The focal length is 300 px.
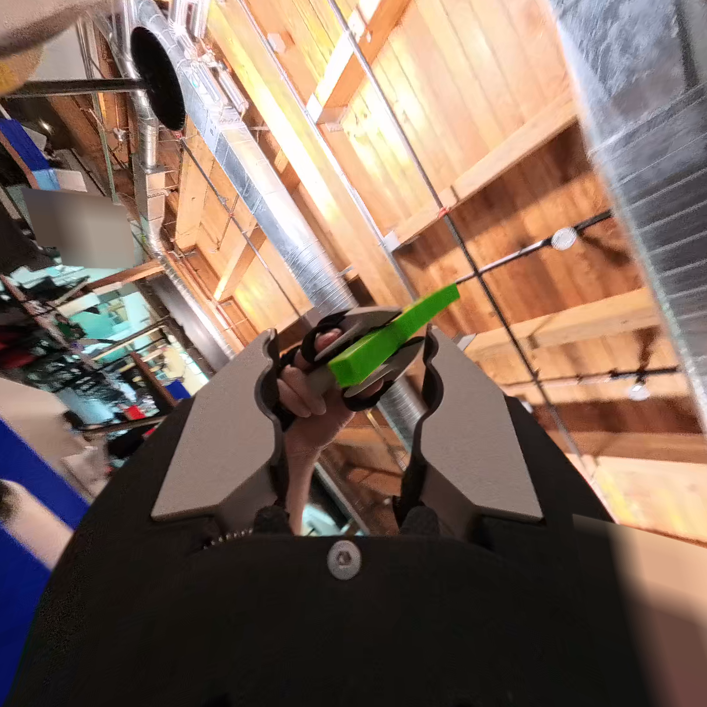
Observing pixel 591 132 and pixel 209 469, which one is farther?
pixel 591 132

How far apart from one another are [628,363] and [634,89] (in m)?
1.87

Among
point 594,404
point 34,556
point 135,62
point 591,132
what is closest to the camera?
point 34,556

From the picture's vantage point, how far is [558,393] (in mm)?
2778

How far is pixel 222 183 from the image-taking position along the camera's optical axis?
4.37m

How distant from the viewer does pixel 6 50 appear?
0.25 m

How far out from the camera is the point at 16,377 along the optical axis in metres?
3.98

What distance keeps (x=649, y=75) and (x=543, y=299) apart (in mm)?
1501

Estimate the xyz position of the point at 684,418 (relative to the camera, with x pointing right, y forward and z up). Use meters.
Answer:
(2.486, 2.229, -0.488)

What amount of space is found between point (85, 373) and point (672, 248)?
6730 mm

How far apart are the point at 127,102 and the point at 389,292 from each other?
15.471ft

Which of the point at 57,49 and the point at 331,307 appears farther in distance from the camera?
the point at 57,49

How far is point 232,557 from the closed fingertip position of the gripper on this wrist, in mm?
115

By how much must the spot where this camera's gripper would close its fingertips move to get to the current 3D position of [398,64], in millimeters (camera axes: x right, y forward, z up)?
(330, 2015, 2094)

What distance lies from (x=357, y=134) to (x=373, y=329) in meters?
3.09

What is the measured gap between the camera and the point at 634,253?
1459mm

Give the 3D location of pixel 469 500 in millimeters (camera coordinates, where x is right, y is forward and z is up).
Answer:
(24, 62, -31)

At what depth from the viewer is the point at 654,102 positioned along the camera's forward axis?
44.92 inches

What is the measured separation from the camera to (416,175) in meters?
2.50

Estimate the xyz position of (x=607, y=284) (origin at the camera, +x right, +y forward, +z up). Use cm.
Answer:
(179.1, 209.3, 48.7)

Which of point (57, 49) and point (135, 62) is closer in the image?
point (135, 62)

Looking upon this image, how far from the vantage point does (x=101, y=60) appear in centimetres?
353.7

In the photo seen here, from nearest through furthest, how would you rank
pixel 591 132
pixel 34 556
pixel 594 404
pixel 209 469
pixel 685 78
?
pixel 209 469
pixel 34 556
pixel 685 78
pixel 591 132
pixel 594 404

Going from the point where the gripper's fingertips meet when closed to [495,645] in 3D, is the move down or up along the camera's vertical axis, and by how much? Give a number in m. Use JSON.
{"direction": "down", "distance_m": 0.055}

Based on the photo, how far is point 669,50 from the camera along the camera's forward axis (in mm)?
1061

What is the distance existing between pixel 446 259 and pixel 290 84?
192.5cm

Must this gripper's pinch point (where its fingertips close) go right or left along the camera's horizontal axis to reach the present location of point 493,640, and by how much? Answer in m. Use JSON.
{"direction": "right", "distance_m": 0.020}
